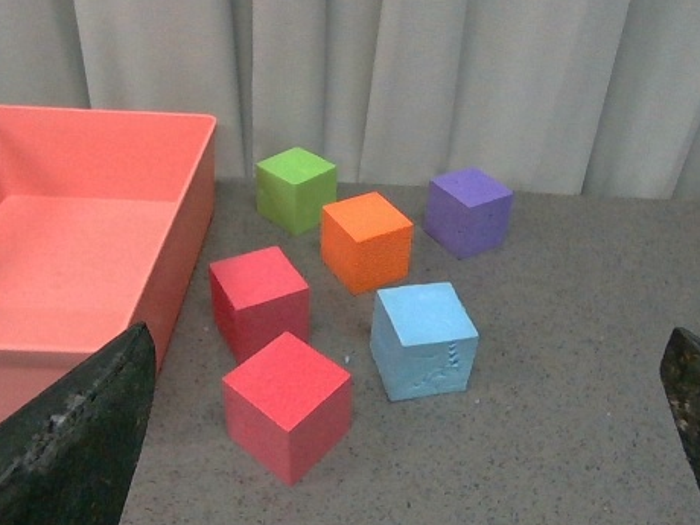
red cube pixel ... (x=288, y=404)
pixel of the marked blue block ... (x=423, y=343)
